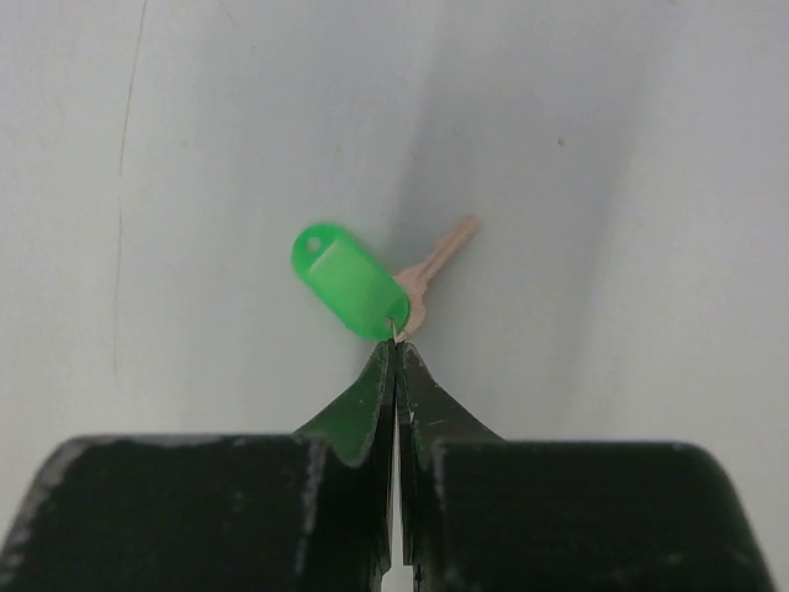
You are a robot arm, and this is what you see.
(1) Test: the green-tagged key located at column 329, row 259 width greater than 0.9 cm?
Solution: Yes
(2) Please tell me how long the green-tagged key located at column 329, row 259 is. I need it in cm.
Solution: 4.8 cm
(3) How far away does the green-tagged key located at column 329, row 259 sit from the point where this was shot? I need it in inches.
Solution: 6.4 in
